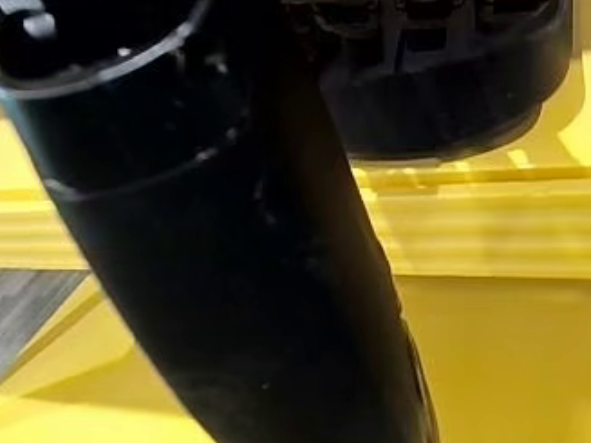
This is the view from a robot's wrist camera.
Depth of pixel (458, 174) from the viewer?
~0.171 m.

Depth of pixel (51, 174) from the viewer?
~0.054 m.

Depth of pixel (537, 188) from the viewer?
~0.161 m.

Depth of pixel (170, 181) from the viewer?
~0.051 m.

